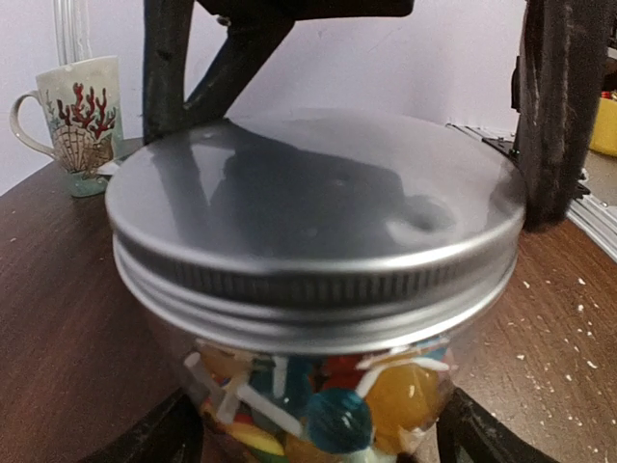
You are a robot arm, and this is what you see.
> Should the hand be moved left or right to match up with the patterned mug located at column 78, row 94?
Left
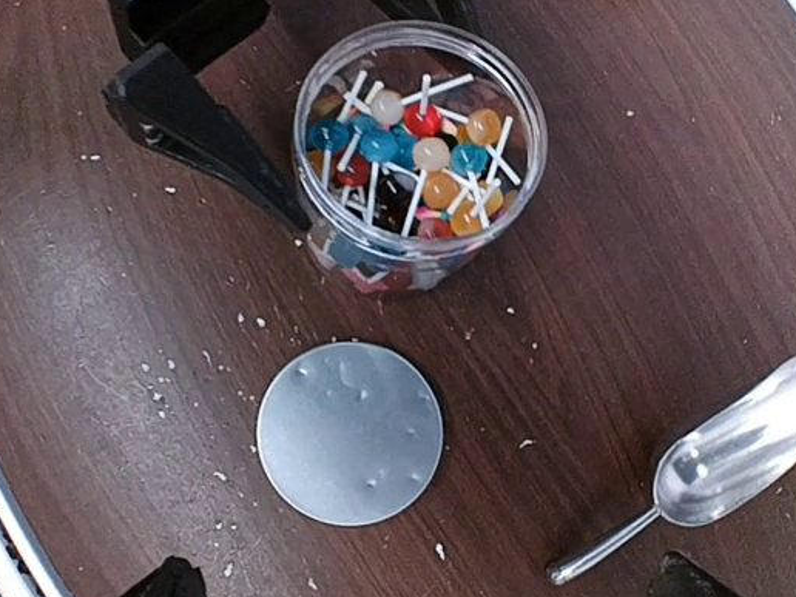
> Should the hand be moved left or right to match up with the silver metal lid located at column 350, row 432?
Left
